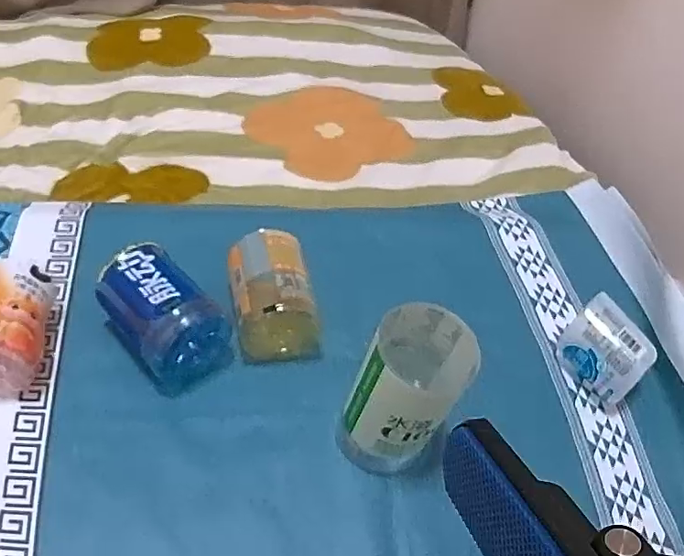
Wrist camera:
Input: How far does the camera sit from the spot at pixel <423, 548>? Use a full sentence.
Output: From the lens, the spot at pixel <423, 548> is about 13.3 in away.
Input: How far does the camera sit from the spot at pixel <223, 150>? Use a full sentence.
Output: From the lens, the spot at pixel <223, 150> is about 34.8 in away.
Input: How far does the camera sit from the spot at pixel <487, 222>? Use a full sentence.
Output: From the lens, the spot at pixel <487, 222> is about 22.7 in away.
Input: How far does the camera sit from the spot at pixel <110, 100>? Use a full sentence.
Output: From the lens, the spot at pixel <110, 100> is about 36.5 in away.
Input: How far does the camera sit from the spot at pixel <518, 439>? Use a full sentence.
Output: From the lens, the spot at pixel <518, 439> is about 16.1 in away.
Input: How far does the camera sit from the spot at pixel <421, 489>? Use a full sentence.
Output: From the lens, the spot at pixel <421, 489> is about 14.4 in away.
